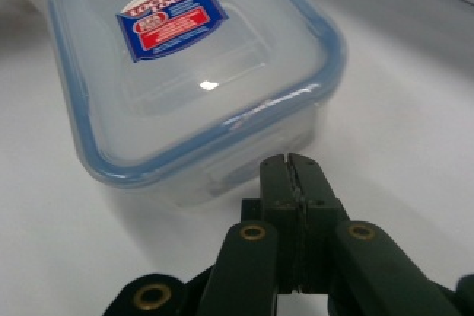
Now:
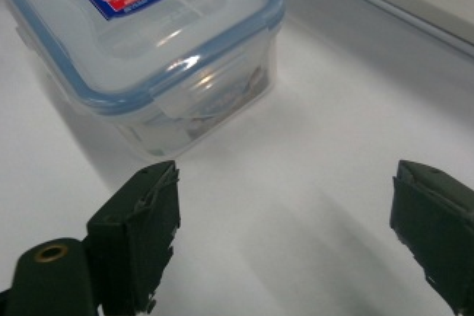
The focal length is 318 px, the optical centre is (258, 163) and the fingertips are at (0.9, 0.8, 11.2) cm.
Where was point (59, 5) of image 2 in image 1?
[90, 29]
